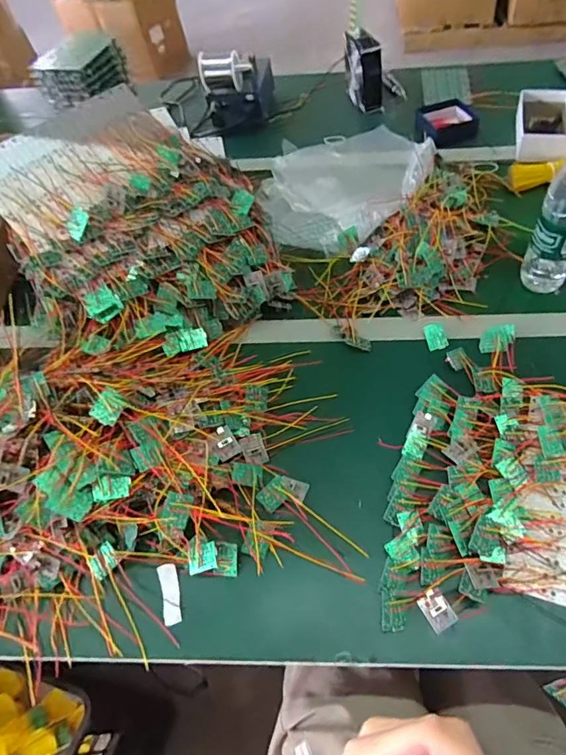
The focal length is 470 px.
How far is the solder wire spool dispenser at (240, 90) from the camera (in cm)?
100.2
